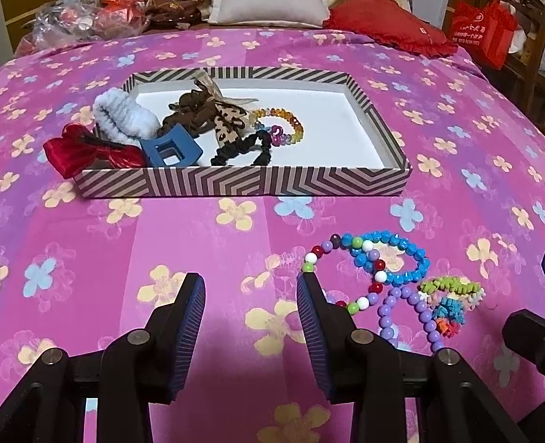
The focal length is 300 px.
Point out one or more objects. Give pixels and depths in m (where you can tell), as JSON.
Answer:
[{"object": "red bag", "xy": [483, 30]}, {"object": "rainbow bead bracelet", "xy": [283, 126]}, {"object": "red bow", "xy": [83, 153], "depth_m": 0.231}, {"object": "black scrunchie", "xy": [244, 148], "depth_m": 0.305}, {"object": "white scrunchie", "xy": [124, 114], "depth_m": 0.274}, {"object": "striped tray", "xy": [242, 182], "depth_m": 0.257}]

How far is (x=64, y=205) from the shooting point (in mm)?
250

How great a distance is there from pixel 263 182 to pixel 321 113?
0.179 m

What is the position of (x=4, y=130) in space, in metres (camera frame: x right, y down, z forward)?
(-0.460, -0.150, 0.335)

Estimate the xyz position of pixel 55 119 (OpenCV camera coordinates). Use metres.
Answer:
(-0.334, -0.154, 0.350)

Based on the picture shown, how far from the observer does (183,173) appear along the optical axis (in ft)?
0.794

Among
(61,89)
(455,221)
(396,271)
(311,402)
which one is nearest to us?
(311,402)

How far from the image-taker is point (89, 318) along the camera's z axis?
18.5cm

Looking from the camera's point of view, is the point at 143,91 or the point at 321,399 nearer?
the point at 321,399

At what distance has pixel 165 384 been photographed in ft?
0.216

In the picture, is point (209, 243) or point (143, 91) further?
point (143, 91)

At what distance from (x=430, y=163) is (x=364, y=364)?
33.3cm

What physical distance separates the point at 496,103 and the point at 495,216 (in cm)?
46.1

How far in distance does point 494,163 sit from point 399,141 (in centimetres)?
17.4

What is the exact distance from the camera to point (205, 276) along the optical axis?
0.220 m

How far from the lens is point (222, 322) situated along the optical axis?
198 mm

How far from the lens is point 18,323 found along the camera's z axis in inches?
6.59

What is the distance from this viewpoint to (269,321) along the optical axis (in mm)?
202
